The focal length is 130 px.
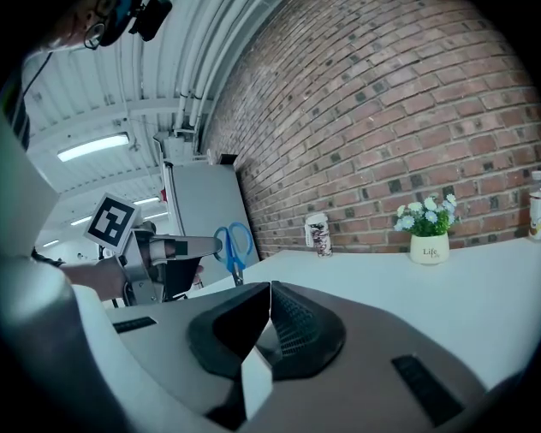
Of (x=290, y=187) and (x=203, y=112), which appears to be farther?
(x=203, y=112)

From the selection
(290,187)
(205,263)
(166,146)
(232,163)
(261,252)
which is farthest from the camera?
(166,146)

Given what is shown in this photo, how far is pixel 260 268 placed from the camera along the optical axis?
61.8 centimetres

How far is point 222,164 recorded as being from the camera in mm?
971

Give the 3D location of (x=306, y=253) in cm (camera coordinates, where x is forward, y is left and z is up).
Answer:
(63.8, -18.7, -19.1)

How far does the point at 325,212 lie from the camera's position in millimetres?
562

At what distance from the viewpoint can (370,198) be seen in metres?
0.401

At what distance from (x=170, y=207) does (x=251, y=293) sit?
0.894 metres

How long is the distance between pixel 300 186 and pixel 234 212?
0.554 metres

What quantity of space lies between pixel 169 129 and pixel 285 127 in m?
2.309

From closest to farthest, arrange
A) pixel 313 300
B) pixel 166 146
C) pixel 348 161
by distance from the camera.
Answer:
pixel 313 300 < pixel 348 161 < pixel 166 146

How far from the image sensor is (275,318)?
90 mm

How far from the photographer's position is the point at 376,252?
0.410m

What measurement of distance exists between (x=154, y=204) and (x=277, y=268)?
468.7 cm

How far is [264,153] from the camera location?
0.795 m

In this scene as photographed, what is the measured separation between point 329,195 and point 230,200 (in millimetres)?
715

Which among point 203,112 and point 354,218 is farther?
point 203,112

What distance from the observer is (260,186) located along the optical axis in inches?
35.67

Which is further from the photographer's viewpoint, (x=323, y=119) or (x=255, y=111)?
(x=255, y=111)

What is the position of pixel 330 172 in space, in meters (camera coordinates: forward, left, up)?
(0.499, -0.252, 0.185)

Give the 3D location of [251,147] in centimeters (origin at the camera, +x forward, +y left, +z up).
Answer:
(89.0, 14.2, 50.9)

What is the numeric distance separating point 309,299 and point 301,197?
611 mm

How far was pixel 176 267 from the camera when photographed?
0.540 ft
